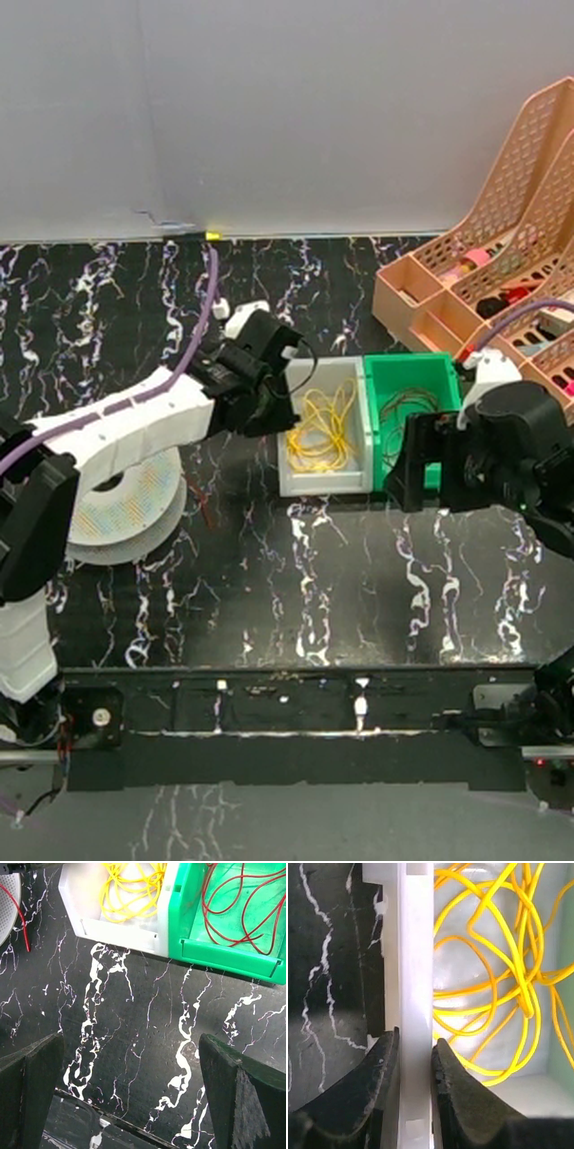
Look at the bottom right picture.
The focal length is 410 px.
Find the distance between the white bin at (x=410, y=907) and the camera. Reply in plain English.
The white bin at (x=410, y=907) has a depth from the camera of 12.3 cm.
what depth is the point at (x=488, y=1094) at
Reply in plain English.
From where the picture was taken, the point at (x=488, y=1094) is about 9.3 cm away.
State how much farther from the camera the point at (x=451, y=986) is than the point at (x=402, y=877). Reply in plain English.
The range offset of the point at (x=451, y=986) beyond the point at (x=402, y=877) is 9.9 cm.
